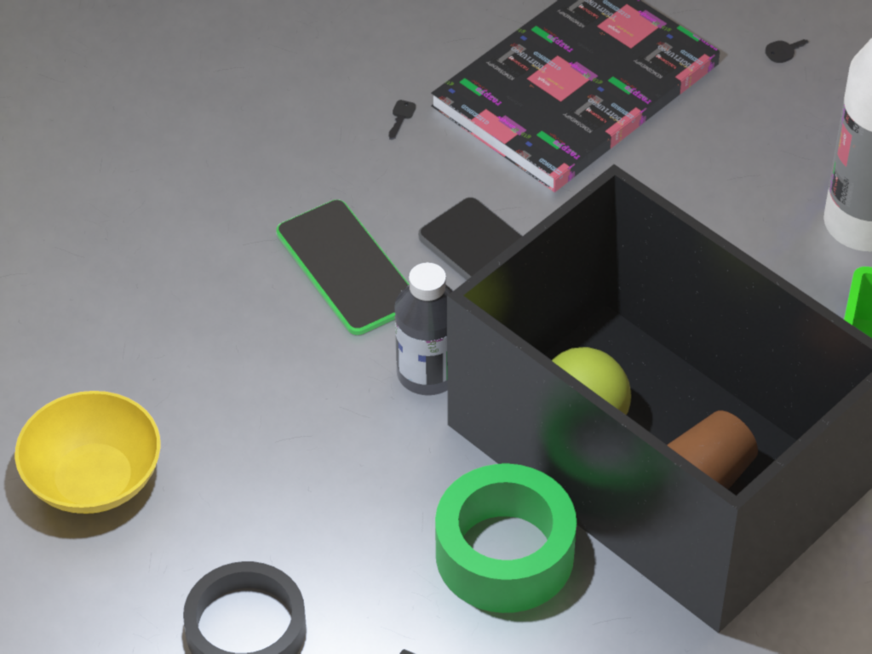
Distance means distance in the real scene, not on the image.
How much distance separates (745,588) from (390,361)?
1.264 feet

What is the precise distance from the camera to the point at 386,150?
2.308 m

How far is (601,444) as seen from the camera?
6.335ft

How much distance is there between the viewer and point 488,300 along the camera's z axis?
201.0cm

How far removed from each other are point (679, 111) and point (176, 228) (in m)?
0.488

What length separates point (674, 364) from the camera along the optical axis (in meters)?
2.141

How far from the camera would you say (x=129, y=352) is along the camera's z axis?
215.6cm

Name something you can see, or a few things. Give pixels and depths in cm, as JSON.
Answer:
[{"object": "key", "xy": [401, 115], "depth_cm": 233.3}]

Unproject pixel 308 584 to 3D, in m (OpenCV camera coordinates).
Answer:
(-0.103, 0.208, 2.001)

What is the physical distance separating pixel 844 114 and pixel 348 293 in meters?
0.459

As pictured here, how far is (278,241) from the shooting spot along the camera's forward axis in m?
2.237

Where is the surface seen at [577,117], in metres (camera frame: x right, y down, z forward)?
(0.132, -0.195, 2.309)

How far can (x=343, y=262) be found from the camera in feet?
7.248

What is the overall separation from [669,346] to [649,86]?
307 millimetres

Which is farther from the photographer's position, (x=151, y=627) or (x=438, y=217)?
(x=438, y=217)

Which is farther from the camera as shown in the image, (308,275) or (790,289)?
(308,275)

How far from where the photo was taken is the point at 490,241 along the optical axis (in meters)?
2.225
